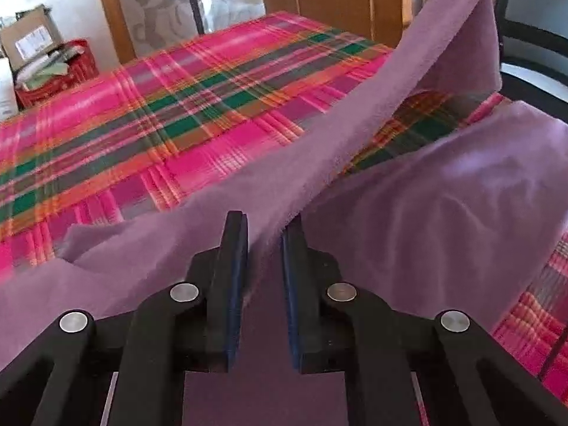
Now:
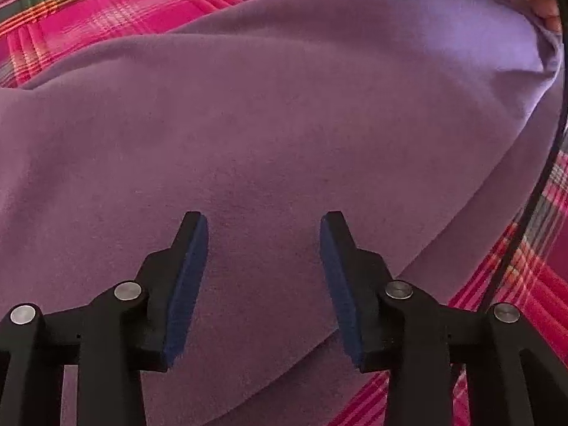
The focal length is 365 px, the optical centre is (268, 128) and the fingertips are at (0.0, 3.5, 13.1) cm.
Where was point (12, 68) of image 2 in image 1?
[153, 202]
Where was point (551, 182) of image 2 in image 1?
[560, 257]
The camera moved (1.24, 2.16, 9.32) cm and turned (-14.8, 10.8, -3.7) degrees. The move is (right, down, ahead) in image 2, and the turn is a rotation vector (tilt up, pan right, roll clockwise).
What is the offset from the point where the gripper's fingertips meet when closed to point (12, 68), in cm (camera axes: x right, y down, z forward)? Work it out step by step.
Match in image 1: (153, 202)
Lens distortion: too large to triangulate
Estimated depth: about 20.5 cm
Right of the camera: about -17.8 cm
Down from the camera: about -4.1 cm
From the fingertips = (right, down, depth) - fingertips = (-17.8, -4.1, 20.5) - (0.0, 3.5, 13.1) = (-17.8, -7.6, 7.4) cm
Between the fingers? no
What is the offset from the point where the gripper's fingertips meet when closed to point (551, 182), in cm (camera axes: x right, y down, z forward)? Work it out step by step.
Match in image 1: (560, 257)
Lens distortion: too large to triangulate
Estimated depth: about 16.0 cm
Right of the camera: about 16.2 cm
Down from the camera: about 3.1 cm
From the fingertips = (right, down, depth) - fingertips = (16.2, 3.1, 16.0) - (0.0, 3.5, 13.1) = (16.2, -0.4, 2.9) cm
Between the fingers? no
